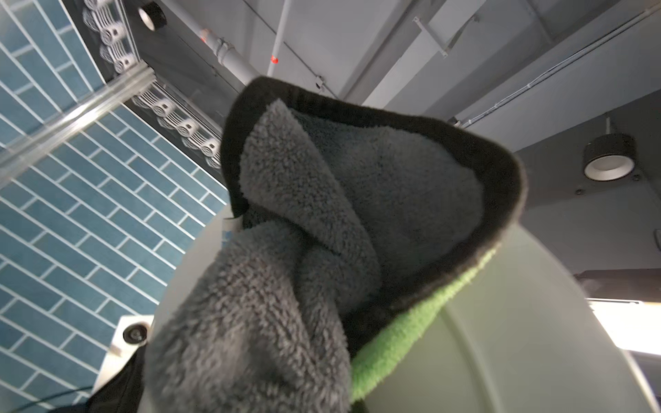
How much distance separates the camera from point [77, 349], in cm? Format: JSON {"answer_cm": 49.3}
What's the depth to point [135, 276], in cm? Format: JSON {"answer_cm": 55.9}
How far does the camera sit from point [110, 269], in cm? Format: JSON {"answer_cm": 54.2}
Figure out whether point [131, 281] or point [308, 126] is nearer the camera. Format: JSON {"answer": "point [308, 126]"}
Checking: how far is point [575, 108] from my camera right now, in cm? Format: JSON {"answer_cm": 130.1}
